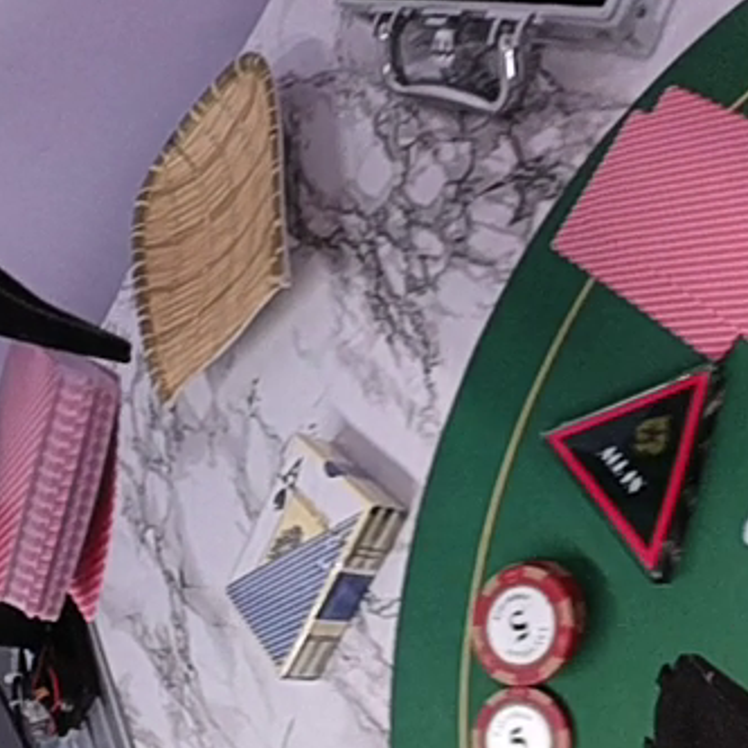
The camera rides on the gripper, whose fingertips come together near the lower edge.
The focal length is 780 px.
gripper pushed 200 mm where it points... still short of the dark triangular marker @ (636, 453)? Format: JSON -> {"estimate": false}
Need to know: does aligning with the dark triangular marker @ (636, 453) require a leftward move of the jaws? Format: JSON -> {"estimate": false}
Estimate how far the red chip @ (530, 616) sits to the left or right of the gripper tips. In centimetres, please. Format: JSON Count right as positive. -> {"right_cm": 6.7}
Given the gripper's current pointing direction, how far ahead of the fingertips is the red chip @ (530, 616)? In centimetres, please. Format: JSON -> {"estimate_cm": 10.7}
